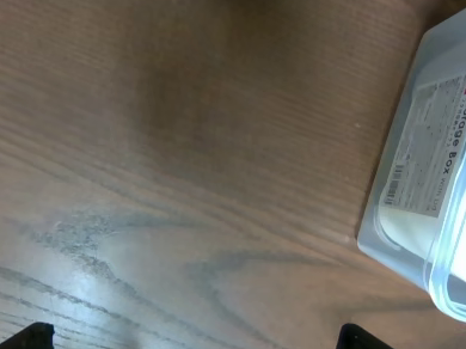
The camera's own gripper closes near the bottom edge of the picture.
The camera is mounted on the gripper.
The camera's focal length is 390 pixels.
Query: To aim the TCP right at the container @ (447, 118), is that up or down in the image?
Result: Up
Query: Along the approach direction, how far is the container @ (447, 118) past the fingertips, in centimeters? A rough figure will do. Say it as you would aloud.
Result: Thirteen centimetres
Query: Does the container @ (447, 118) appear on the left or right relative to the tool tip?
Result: Right
